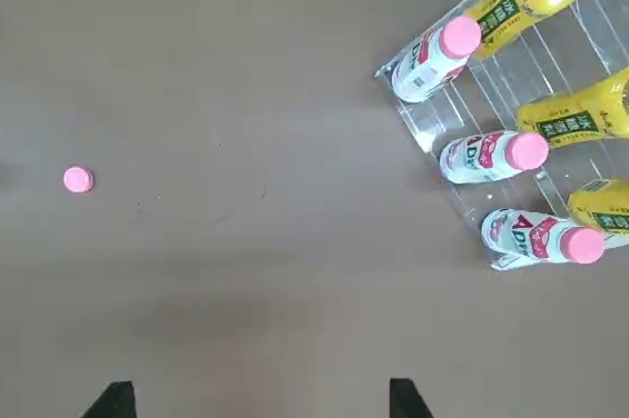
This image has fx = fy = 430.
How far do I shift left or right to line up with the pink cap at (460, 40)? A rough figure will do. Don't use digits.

Eighteen centimetres to the right

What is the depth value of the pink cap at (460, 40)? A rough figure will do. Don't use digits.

Forty-four centimetres

